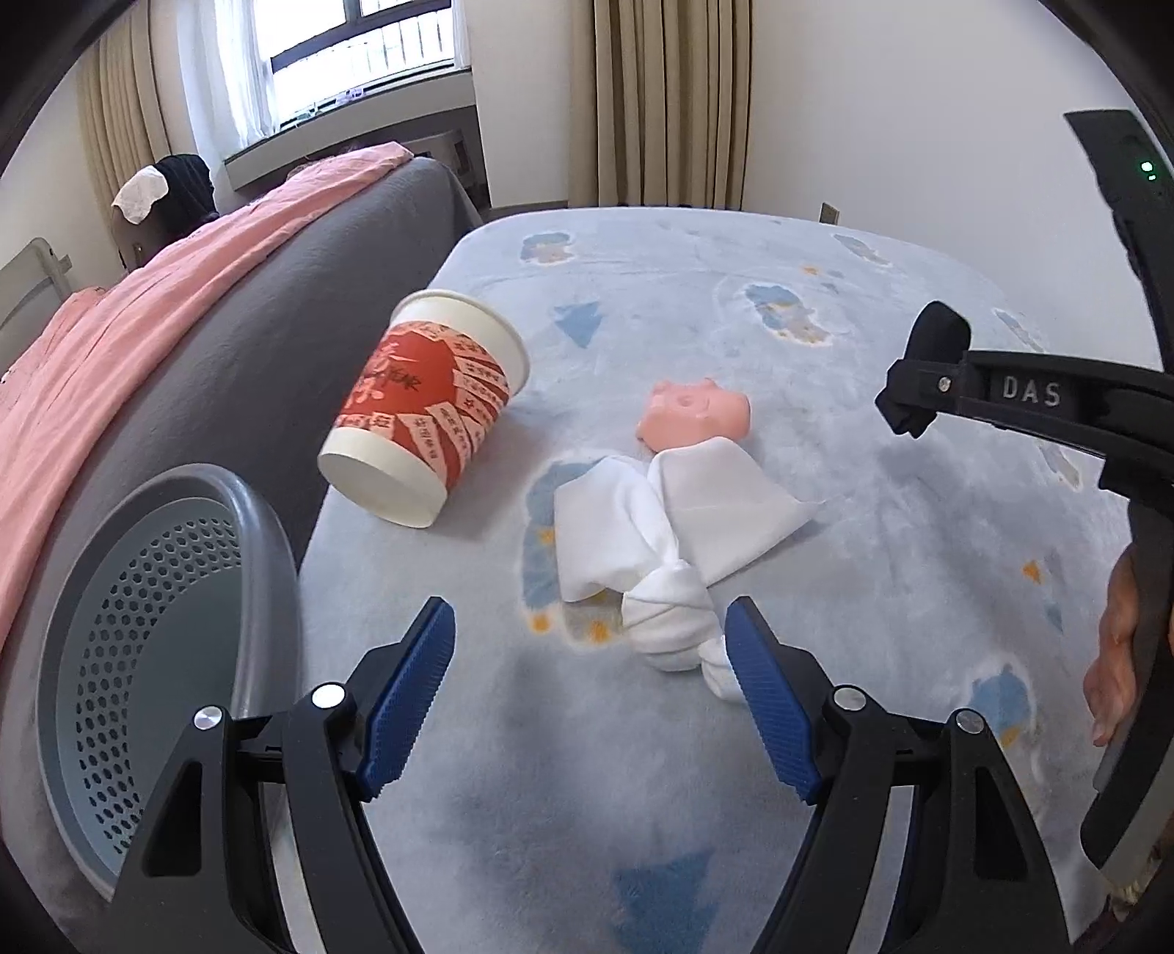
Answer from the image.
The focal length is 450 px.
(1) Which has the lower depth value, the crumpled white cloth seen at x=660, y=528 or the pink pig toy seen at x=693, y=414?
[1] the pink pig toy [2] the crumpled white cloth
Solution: 2
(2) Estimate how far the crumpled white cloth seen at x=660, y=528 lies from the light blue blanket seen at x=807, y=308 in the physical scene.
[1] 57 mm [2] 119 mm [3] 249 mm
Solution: 3
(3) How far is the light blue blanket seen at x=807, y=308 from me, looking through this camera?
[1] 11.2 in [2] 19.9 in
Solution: 1
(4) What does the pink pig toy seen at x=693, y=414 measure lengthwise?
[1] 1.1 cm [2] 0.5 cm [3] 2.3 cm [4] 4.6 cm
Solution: 4
